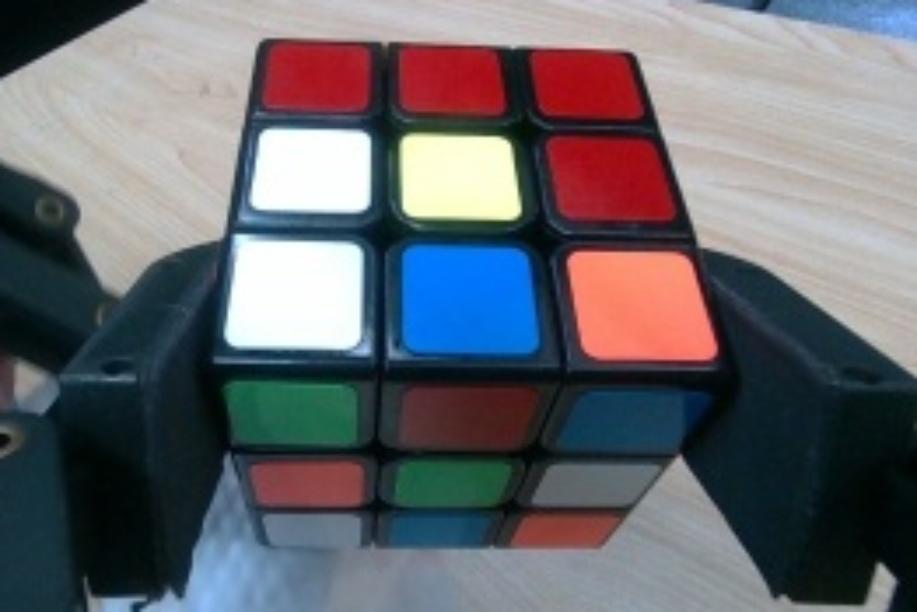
Input: Estimate the scrambled colour cube's real width, not how big it looks in the image.
A: 7.9 inches B: 4.0 inches C: 2.0 inches
Output: C
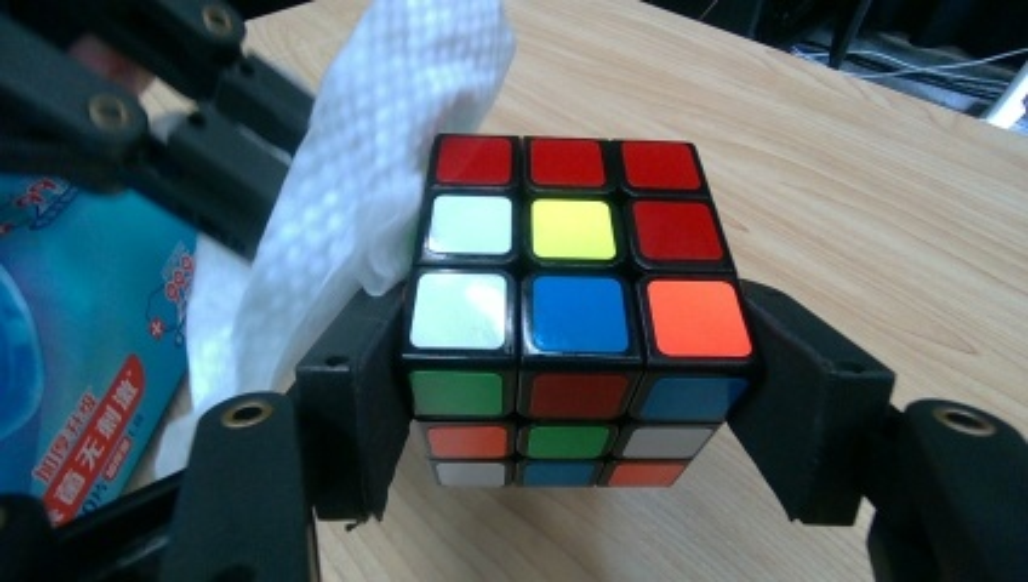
Input: Estimate the cube's real width, not how big it looks in the image.
A: 4.0 inches B: 1.9 inches
Output: B
